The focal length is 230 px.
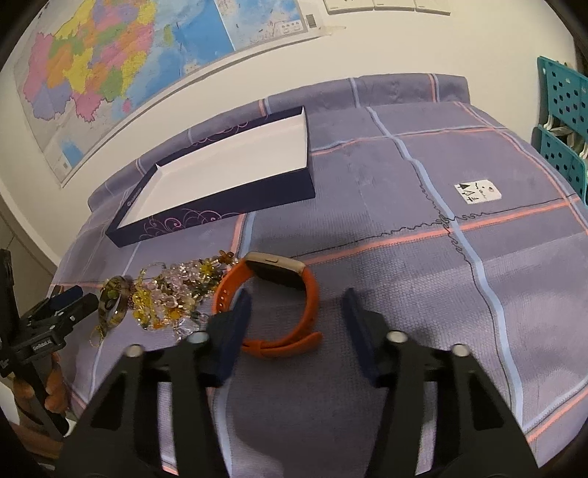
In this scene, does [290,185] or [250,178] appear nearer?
[290,185]

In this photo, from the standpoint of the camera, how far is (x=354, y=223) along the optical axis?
0.163 metres

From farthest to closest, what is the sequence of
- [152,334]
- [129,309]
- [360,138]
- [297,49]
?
1. [297,49]
2. [360,138]
3. [129,309]
4. [152,334]

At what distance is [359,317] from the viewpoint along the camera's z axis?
0.088 metres

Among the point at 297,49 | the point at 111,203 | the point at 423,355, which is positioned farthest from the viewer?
the point at 111,203

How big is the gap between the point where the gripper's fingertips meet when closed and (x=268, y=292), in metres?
0.026

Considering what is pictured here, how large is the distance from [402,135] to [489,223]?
15.3cm

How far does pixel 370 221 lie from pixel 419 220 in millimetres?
38

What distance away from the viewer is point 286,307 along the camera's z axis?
135mm

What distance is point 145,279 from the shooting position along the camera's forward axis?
0.640 feet

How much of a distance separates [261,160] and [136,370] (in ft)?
0.865

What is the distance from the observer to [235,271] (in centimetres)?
14.3

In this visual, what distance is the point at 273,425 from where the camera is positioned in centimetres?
8.7

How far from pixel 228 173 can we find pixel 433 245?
0.247 meters

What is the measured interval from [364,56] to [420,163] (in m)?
0.281

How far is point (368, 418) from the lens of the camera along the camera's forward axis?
0.078 metres

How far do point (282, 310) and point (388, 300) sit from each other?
0.064 meters

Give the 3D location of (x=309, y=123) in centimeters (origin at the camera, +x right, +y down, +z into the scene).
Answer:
(2.1, -17.4, 31.5)

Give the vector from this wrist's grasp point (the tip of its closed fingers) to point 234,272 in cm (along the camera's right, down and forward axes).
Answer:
(-4.2, -1.3, 1.4)

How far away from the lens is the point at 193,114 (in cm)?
38.5

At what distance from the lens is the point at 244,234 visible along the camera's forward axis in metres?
0.192

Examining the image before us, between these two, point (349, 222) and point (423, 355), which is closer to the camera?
point (423, 355)

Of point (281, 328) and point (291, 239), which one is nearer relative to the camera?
point (281, 328)

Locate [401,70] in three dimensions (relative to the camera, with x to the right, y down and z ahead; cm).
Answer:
(20.1, -31.6, 30.7)

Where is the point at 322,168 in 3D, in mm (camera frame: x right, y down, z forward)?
(27, -70, 224)

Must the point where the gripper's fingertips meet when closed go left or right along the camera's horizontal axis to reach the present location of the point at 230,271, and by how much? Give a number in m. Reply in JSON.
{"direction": "left", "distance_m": 0.044}

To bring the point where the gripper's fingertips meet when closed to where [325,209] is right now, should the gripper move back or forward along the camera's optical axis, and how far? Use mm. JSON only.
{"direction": "forward", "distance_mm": 53}
